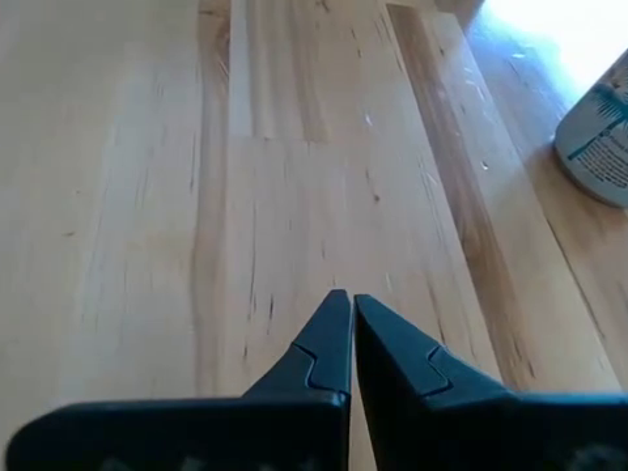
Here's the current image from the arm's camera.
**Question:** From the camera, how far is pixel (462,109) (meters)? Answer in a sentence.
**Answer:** The depth of pixel (462,109) is 0.208 m.

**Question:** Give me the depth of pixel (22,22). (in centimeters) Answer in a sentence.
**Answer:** From the lens, pixel (22,22) is about 18.3 cm away.

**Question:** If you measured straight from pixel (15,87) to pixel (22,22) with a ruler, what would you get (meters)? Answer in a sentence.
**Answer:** Pixel (15,87) and pixel (22,22) sit about 0.041 m from each other.

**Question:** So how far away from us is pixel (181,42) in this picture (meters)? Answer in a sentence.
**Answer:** Relative to the camera, pixel (181,42) sits at a depth of 0.196 m.

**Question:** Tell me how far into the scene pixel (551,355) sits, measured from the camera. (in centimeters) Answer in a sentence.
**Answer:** From where the picture was taken, pixel (551,355) is about 14.5 cm away.

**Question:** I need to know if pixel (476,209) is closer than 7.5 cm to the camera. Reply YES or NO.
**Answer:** NO

